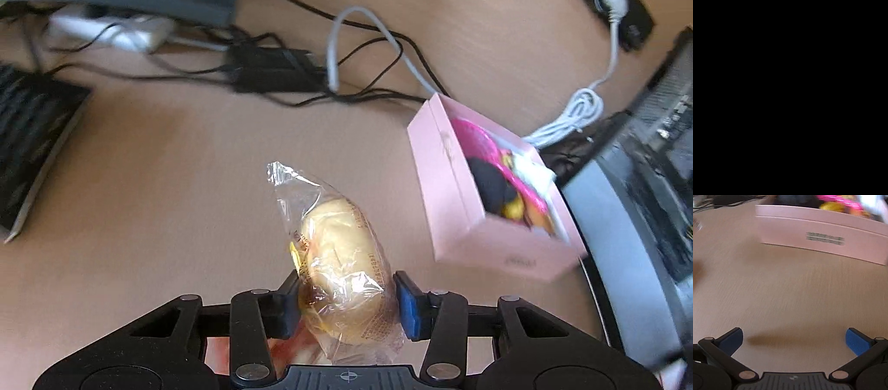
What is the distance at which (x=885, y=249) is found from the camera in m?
0.18

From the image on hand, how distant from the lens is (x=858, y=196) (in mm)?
278

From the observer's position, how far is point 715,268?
213 mm

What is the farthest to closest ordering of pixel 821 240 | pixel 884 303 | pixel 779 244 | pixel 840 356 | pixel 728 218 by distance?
pixel 728 218
pixel 779 244
pixel 821 240
pixel 884 303
pixel 840 356

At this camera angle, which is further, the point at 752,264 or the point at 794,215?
the point at 752,264

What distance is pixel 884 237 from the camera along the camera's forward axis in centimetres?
16.8

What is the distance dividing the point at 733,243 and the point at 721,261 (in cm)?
4.4

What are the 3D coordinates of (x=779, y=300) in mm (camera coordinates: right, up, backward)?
(-12, -9, -177)

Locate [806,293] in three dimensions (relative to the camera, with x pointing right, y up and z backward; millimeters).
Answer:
(19, -1, -180)

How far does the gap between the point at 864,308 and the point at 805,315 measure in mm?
68

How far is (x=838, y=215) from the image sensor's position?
16.9 cm

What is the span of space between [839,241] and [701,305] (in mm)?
198

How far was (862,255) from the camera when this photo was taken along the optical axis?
20.3cm

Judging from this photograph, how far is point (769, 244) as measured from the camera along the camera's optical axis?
23.7cm

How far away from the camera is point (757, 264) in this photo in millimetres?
212

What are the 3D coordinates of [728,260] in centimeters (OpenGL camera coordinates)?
(-9.3, 4.9, -22.2)

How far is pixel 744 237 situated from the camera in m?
0.25

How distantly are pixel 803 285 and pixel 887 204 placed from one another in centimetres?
32.9

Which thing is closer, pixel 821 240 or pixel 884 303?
pixel 884 303

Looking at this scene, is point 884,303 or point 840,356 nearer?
point 840,356

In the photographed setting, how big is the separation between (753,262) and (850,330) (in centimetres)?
15.7

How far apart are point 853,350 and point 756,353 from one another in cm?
8.9

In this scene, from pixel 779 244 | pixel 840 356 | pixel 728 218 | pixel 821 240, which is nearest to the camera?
pixel 840 356
